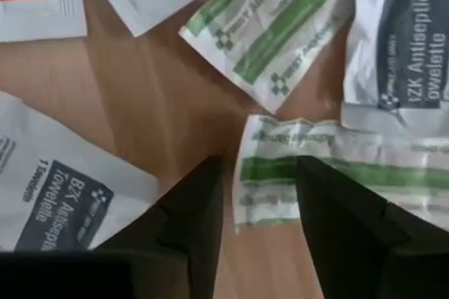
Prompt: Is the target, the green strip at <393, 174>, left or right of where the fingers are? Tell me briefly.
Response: Aligning the TCP with the green strip at <393, 174> requires a shift to the right.

